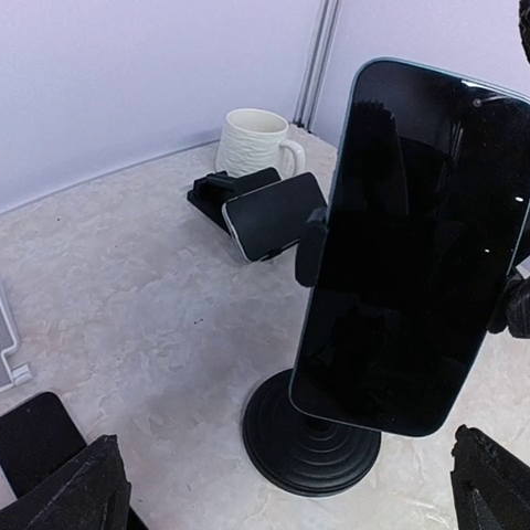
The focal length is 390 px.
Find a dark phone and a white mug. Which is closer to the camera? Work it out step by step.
Dark phone: at (35, 436), depth ≈ 23.2 cm
White mug: at (254, 135), depth ≈ 48.8 cm
Compare the depths: 23.2 < 48.8
Closer: dark phone
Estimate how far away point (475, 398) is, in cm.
34.4
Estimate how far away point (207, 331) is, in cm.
35.2
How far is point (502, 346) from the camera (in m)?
0.40
